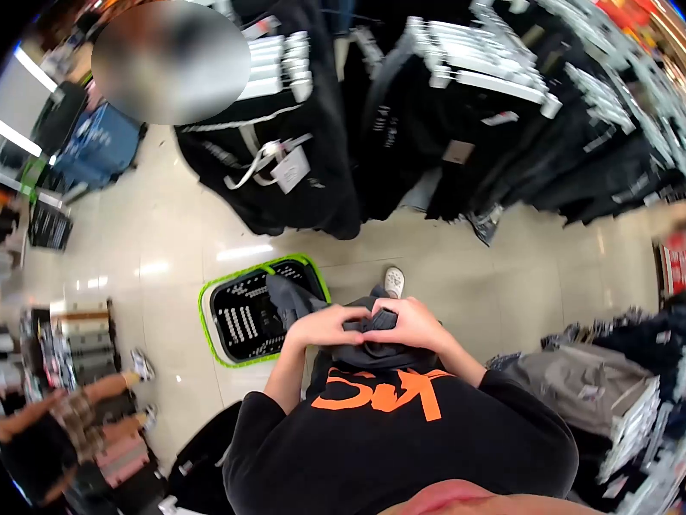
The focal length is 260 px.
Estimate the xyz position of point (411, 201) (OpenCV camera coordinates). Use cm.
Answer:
(37.6, -31.1, 139.4)

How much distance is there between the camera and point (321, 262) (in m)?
1.590

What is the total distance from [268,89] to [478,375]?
0.581 meters

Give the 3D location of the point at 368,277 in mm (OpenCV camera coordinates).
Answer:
(150, 119, 1553)

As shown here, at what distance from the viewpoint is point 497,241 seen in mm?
1416

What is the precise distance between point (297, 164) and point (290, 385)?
45.1 centimetres

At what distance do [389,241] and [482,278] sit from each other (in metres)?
0.582

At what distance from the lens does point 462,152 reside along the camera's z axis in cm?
63.1

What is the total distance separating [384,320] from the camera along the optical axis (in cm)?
35.9

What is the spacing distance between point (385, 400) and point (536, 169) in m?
1.110

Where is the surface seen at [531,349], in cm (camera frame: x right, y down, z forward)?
(115.5, 56.3, 124.7)

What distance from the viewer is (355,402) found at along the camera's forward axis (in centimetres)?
28.8

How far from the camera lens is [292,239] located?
4.997 ft

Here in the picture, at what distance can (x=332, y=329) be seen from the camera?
374mm

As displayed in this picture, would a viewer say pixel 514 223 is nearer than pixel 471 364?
No

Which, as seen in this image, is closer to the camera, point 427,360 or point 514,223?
point 427,360

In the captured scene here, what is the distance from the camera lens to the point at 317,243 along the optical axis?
5.069 ft

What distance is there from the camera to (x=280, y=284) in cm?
92.6

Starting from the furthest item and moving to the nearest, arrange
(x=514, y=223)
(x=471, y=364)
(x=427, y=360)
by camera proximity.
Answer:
(x=514, y=223) > (x=427, y=360) > (x=471, y=364)

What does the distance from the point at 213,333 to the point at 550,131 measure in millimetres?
1483

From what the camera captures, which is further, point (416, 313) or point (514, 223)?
point (514, 223)

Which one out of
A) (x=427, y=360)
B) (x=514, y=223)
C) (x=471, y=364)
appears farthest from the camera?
(x=514, y=223)

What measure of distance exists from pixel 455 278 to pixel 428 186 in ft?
1.772
